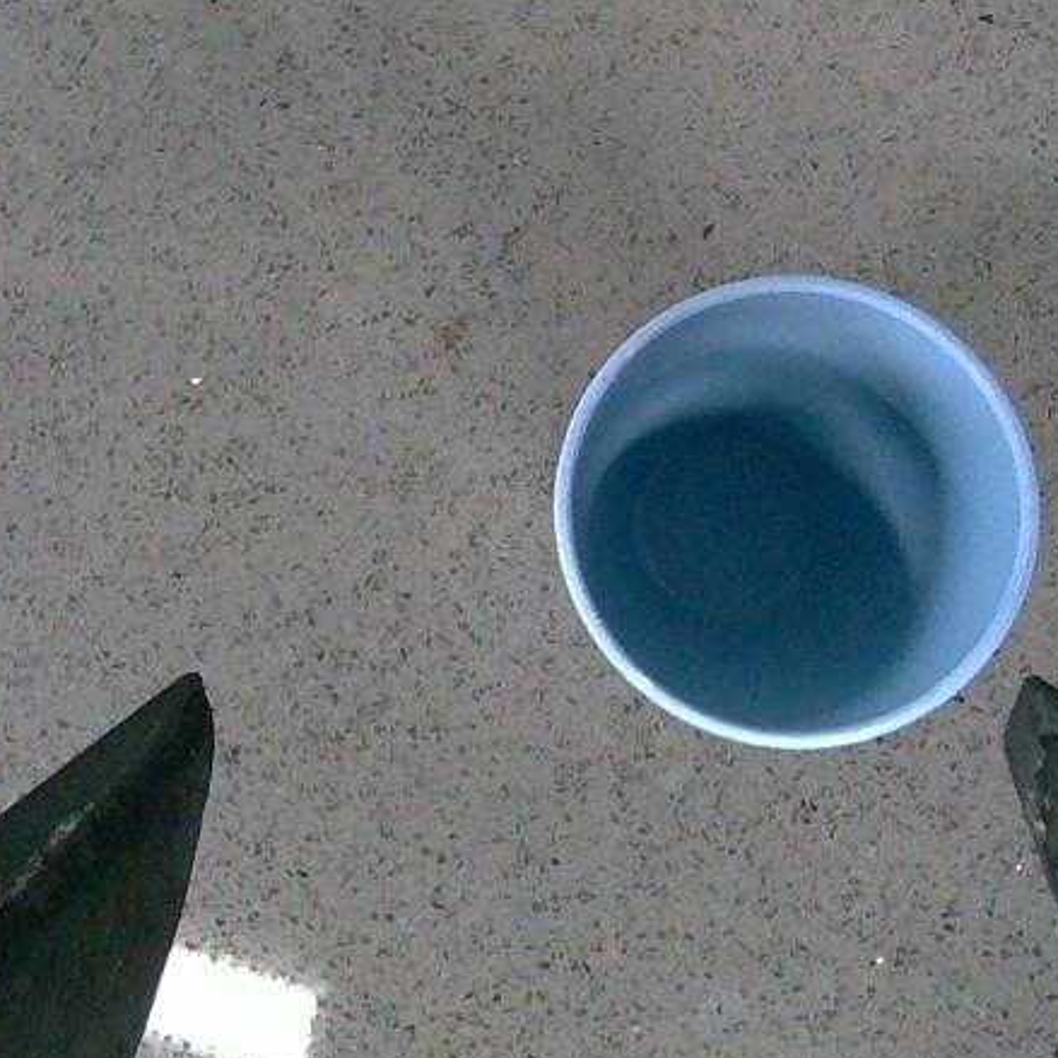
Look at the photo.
the blue cup width across	0.08 m.
the blue cup camera range	0.26 m.
